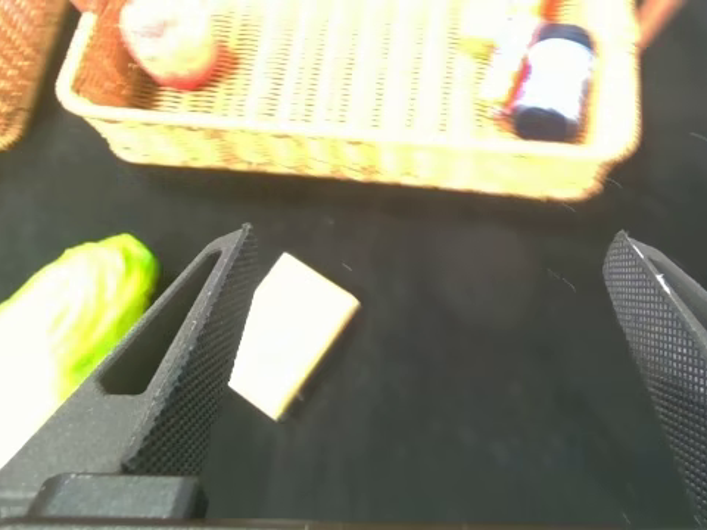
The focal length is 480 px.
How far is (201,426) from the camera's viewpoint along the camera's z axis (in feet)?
0.308

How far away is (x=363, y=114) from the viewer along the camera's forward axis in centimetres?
40.0

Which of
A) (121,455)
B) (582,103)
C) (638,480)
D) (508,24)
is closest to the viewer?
(121,455)

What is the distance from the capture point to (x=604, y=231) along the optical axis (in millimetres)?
348

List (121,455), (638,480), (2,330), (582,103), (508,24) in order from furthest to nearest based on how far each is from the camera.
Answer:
(508,24)
(582,103)
(2,330)
(638,480)
(121,455)

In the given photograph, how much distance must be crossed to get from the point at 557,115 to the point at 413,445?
254 mm

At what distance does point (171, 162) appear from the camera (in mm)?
400

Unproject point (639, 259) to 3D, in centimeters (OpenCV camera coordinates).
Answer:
(6.5, -0.1, 10.2)

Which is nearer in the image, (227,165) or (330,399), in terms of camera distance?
(330,399)

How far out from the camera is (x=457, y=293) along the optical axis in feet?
1.141

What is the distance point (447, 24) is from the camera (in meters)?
0.421

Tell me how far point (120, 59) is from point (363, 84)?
0.648ft

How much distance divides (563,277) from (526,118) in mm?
122

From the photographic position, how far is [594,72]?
0.351 metres

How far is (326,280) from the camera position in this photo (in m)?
0.350

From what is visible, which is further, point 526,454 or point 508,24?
point 508,24

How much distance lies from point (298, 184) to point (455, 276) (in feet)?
0.478

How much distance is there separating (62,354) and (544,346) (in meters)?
0.312

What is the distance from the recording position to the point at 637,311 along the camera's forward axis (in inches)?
4.06

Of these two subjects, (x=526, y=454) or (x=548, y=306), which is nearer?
(x=526, y=454)

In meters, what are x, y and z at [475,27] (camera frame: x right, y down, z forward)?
(0.101, -0.196, 0.387)

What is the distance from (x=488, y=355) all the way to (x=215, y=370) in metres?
0.263

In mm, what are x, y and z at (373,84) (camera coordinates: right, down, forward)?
(18, -154, 409)
